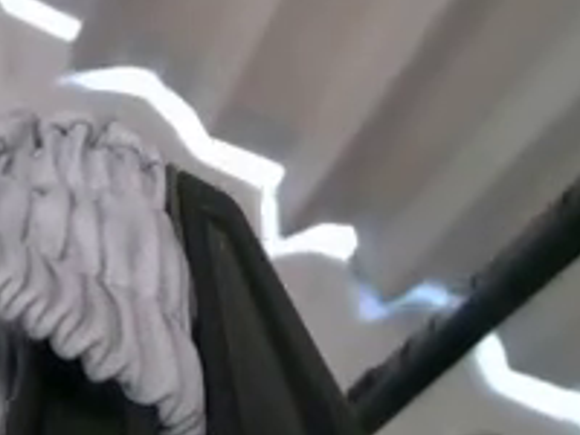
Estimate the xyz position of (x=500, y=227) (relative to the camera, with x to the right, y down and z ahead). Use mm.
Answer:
(265, 13, 1332)

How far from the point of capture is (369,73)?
4.271 feet

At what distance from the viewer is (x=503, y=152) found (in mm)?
1248

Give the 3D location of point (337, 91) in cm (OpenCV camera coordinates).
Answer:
(5.8, -17.5, 135.1)

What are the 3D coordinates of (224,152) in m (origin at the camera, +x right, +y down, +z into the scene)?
(-0.107, -0.103, 1.482)

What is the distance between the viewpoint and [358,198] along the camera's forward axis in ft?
4.60

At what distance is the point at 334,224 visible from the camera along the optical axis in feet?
4.75

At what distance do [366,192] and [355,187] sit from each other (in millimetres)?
21

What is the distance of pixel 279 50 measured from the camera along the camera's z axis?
1358mm

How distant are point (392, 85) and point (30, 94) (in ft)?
1.75

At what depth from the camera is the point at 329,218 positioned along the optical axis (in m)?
1.43

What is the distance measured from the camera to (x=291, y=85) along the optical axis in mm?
1387

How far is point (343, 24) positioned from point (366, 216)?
28.5cm

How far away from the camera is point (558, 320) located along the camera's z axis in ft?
4.54

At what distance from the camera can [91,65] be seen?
4.771 feet
